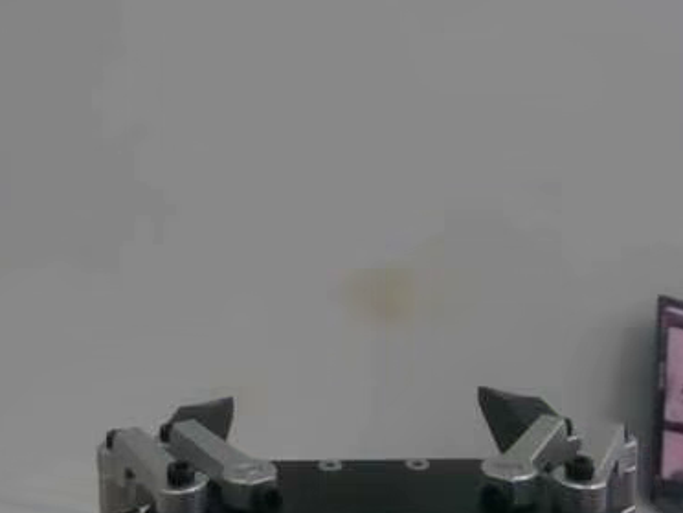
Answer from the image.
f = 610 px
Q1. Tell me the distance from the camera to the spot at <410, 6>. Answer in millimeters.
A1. 768

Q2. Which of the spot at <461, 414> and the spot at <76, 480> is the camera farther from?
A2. spot at <461, 414>

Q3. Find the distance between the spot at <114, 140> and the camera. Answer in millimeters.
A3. 687

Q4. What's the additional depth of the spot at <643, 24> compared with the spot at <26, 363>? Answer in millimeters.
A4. 187

